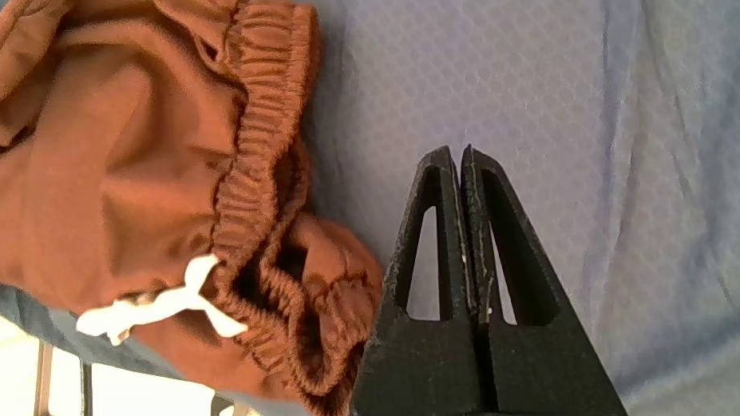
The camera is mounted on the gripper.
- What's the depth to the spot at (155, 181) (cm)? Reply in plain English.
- From the lens, the spot at (155, 181) is about 27.1 centimetres away.
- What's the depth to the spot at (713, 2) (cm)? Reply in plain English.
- From the lens, the spot at (713, 2) is about 18.0 centimetres away.
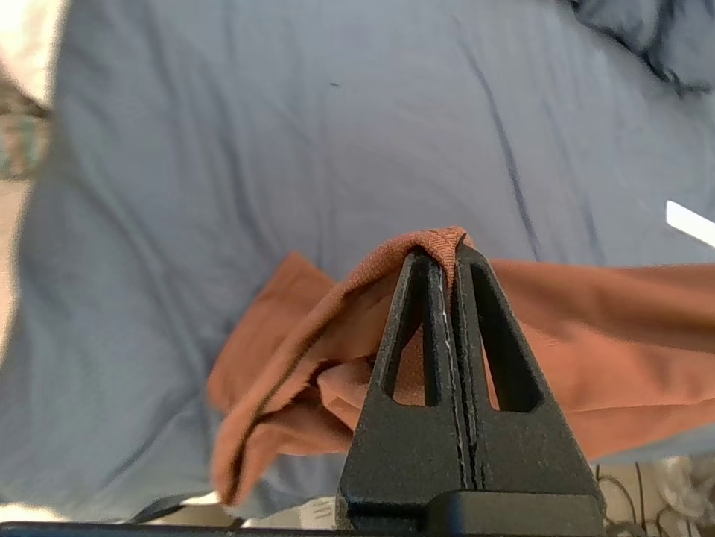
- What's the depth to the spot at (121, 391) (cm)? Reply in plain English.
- From the lens, the spot at (121, 391) is about 49.4 centimetres away.
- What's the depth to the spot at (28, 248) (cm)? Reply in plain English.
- From the lens, the spot at (28, 248) is about 55.4 centimetres away.
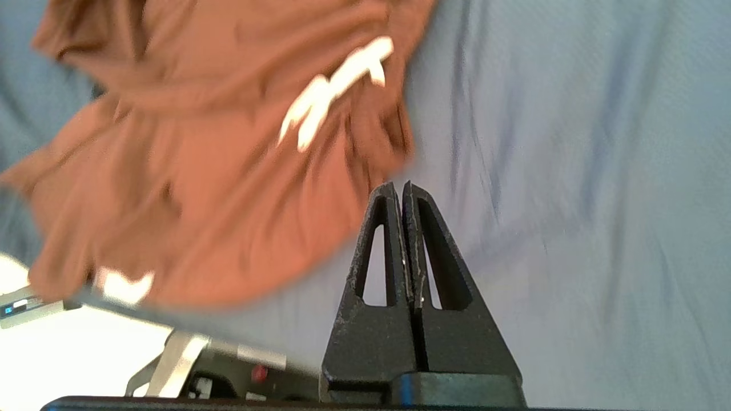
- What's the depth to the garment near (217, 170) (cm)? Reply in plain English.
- From the lens, the garment near (217, 170) is about 37.0 centimetres away.
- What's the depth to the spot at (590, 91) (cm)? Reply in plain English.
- From the lens, the spot at (590, 91) is about 34.3 centimetres away.
